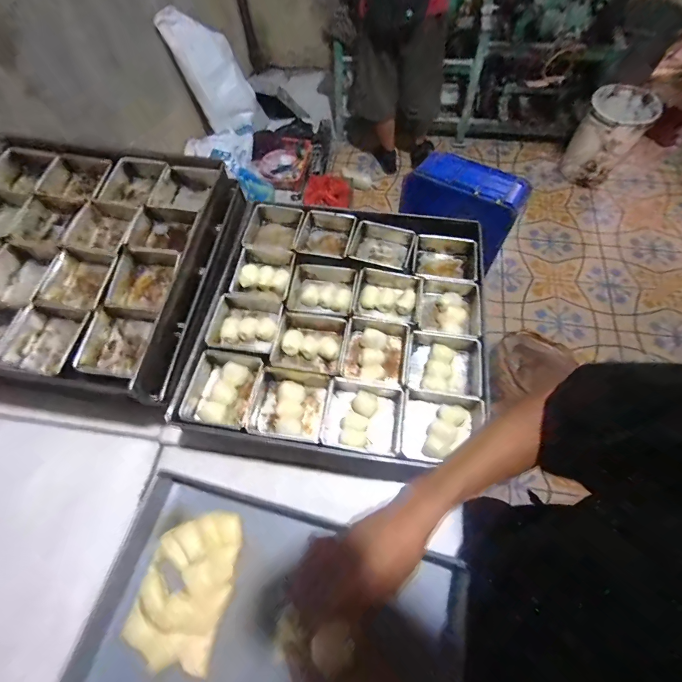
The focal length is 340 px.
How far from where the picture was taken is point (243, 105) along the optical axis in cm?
195.6

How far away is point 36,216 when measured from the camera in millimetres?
634

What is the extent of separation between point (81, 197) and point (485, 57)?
2345 mm

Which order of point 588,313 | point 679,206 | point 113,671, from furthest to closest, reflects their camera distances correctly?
point 679,206, point 588,313, point 113,671

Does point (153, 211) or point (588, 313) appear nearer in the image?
point (153, 211)

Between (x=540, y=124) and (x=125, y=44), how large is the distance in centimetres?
218.9

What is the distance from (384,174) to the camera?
2.171 metres

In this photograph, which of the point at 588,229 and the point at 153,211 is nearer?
the point at 153,211

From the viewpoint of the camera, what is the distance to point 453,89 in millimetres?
2228

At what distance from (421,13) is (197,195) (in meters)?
1.403

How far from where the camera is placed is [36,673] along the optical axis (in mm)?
611

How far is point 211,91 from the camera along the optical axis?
1893mm

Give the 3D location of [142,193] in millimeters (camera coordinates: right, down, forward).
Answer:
(-407, -301, 699)

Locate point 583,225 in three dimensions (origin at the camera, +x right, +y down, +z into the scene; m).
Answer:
(1.313, -0.622, 1.849)

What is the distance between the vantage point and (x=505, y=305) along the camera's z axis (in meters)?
1.606

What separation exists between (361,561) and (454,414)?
0.240m

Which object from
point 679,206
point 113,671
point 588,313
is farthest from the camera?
point 679,206

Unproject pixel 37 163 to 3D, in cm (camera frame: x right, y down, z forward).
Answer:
(-60.0, -35.2, 67.7)

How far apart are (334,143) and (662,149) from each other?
6.260 feet

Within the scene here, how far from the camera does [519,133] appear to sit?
2.111m

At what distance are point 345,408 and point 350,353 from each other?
9.6 cm

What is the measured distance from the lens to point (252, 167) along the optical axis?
1856 millimetres
